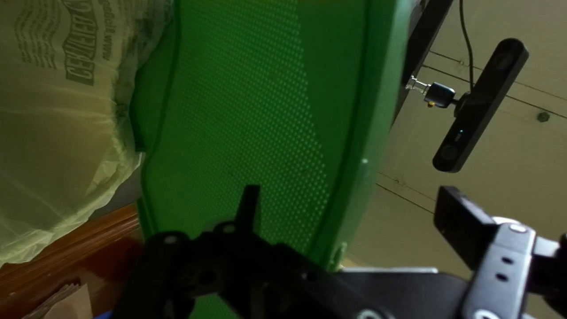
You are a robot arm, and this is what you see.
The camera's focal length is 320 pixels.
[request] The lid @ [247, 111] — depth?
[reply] 18.6 cm.
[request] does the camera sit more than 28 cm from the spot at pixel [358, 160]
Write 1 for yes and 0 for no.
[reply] 0
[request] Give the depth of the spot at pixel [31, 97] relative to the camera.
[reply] Approximately 23.3 cm.
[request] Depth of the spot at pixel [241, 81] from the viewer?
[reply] I'd estimate 18.9 cm.
